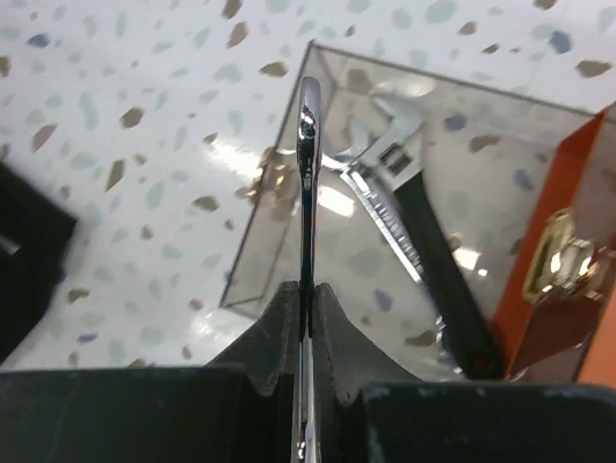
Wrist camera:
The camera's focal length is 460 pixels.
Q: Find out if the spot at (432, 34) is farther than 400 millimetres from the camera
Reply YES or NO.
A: NO
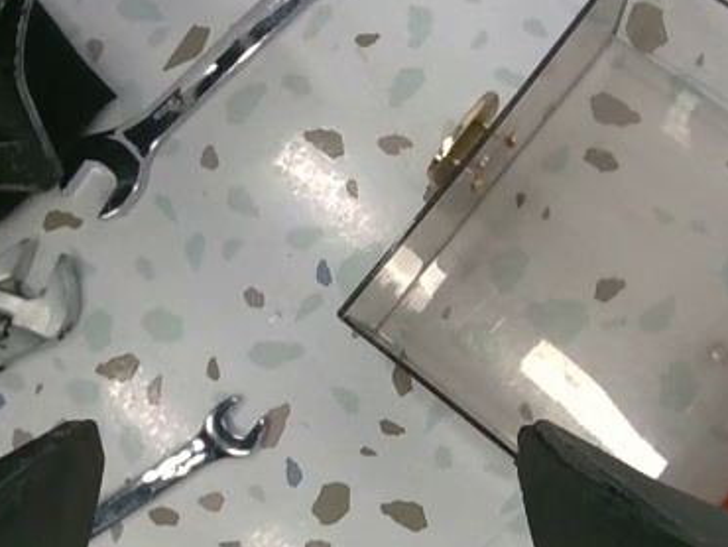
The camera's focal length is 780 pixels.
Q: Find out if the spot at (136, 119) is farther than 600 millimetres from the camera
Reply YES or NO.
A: NO
